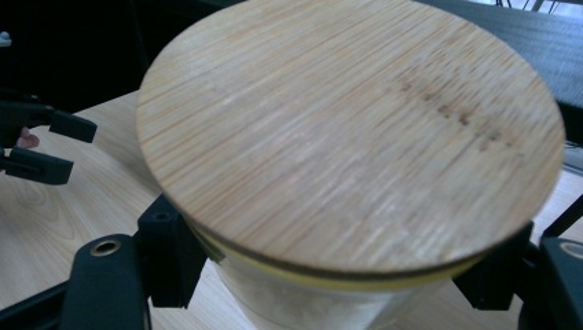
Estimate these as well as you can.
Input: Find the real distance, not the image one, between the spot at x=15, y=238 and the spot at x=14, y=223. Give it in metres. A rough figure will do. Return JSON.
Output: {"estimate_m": 0.02}
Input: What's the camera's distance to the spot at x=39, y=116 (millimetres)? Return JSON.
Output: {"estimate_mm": 273}
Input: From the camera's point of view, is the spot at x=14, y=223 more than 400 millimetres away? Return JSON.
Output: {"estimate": false}
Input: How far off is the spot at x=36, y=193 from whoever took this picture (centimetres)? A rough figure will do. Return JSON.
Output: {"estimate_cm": 31}
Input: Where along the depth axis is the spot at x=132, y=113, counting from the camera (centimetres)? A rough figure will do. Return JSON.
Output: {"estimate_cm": 44}
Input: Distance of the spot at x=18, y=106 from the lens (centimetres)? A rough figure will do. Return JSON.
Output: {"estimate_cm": 25}
